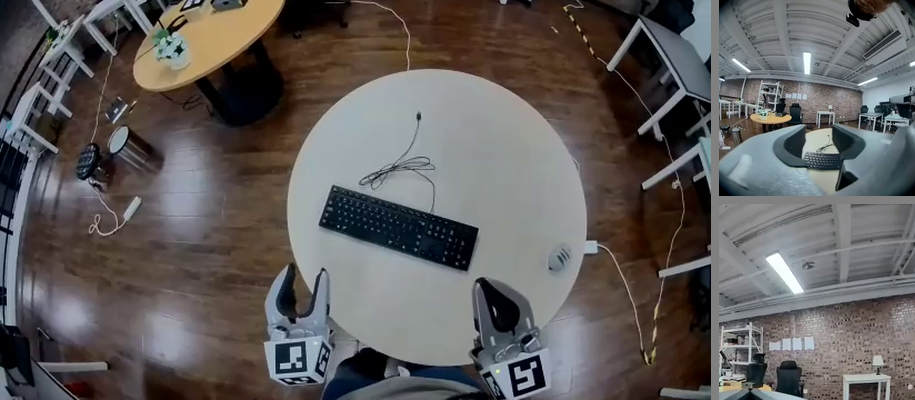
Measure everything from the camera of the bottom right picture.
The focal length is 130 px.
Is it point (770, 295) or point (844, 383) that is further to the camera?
point (770, 295)

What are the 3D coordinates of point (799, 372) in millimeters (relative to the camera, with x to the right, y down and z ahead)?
(-240, 1340, 2312)

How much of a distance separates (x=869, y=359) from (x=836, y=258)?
2131 mm

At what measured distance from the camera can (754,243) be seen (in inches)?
75.39

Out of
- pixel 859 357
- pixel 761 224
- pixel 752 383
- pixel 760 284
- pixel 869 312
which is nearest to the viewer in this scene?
pixel 752 383

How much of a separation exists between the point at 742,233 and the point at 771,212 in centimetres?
54.5

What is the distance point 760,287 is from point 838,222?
186.1 cm

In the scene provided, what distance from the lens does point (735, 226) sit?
4.963 ft

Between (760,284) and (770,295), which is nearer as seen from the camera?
(760,284)

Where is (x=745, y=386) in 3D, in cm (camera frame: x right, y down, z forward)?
(-79.8, 106.7, 122.6)

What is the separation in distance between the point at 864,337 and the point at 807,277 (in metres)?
1.810

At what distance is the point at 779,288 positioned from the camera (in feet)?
11.054

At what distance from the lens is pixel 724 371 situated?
2.423m

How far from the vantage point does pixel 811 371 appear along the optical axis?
9.140 feet

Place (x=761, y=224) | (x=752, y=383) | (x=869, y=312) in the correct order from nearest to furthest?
(x=752, y=383), (x=761, y=224), (x=869, y=312)

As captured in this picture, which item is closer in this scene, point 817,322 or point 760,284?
point 760,284

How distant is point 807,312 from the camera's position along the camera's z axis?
10.826 feet

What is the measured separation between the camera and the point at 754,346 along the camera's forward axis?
8.857 ft

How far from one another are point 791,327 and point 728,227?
99.60 inches

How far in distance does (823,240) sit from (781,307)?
1885 mm

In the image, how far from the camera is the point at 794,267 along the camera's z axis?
2.714 metres

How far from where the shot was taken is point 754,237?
179.7cm

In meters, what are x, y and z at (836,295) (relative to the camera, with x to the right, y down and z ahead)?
(0.445, -0.142, 3.319)
